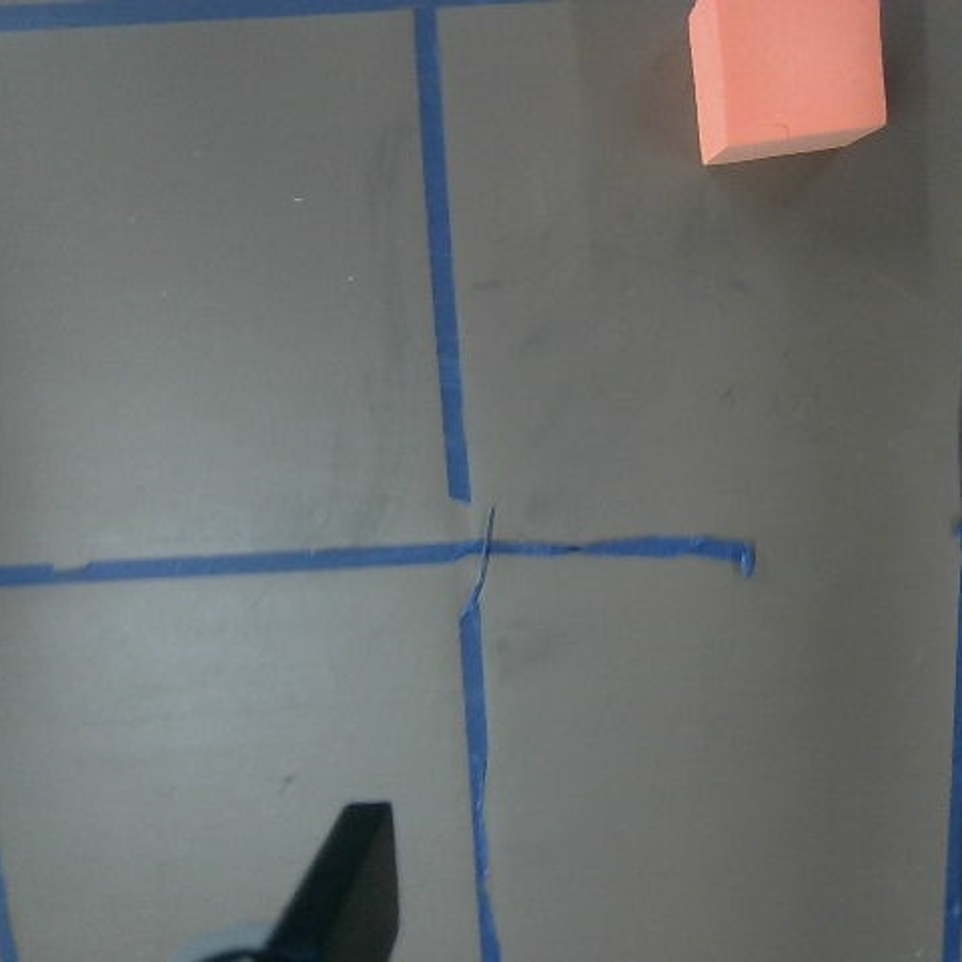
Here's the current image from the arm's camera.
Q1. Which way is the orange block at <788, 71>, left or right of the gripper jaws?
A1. right

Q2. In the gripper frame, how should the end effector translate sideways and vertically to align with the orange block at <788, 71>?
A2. right: 0.054 m, then up: 0.189 m

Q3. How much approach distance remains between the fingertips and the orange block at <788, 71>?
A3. 0.200 m

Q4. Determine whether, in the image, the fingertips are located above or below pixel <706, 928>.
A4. above

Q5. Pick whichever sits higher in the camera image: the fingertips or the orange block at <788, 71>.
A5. the orange block at <788, 71>

